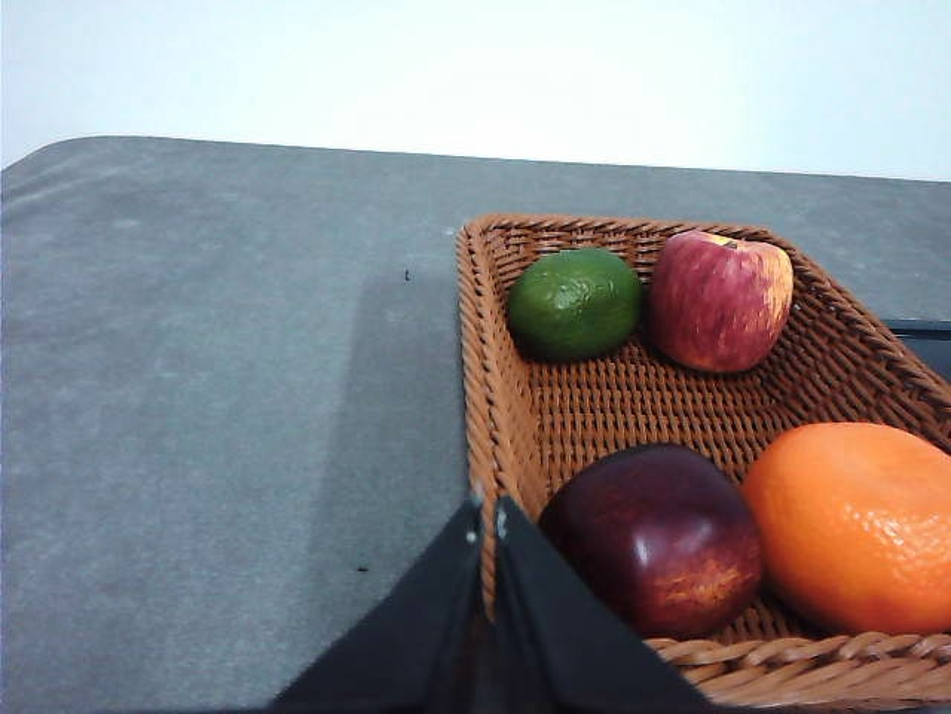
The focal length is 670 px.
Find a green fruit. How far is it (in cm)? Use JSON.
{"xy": [575, 305], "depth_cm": 33.4}
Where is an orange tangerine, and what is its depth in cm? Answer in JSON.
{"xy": [850, 524], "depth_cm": 20.6}
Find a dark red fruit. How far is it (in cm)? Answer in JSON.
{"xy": [661, 537], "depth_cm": 19.2}
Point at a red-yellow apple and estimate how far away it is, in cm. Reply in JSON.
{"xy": [721, 298], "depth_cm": 32.8}
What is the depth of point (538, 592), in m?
0.09
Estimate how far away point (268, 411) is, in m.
0.33
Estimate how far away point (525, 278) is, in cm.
34.5
